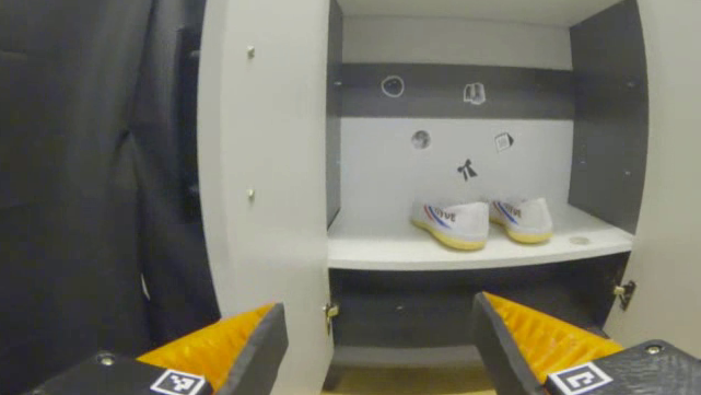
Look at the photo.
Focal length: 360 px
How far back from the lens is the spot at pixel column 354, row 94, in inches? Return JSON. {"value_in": 27.3}
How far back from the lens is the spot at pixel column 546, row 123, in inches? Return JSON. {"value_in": 26.0}
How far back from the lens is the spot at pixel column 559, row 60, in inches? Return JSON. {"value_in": 24.1}
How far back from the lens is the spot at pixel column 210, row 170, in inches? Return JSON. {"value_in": 7.3}
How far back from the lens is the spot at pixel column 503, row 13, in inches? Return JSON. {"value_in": 21.8}
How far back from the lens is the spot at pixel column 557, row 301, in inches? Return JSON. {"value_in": 27.6}
